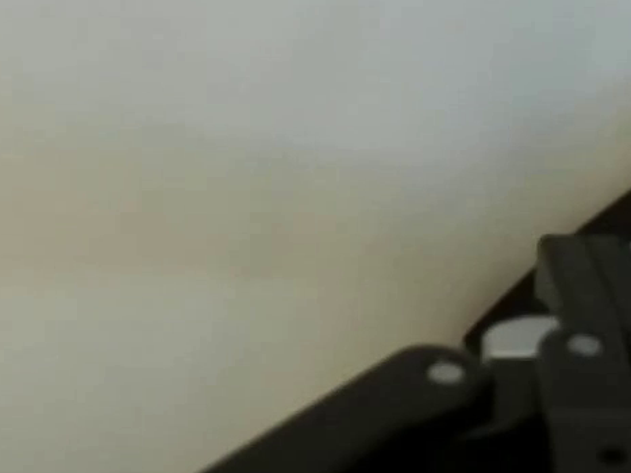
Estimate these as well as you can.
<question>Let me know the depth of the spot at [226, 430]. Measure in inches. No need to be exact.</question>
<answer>8 in</answer>
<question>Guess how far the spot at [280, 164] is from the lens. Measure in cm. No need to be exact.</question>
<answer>17 cm</answer>
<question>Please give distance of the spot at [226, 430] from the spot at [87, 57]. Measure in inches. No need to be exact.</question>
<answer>3 in</answer>
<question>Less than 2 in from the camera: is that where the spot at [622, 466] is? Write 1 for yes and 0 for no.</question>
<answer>0</answer>
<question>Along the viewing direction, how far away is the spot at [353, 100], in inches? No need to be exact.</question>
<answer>7 in</answer>
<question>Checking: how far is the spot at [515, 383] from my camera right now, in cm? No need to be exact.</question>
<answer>13 cm</answer>
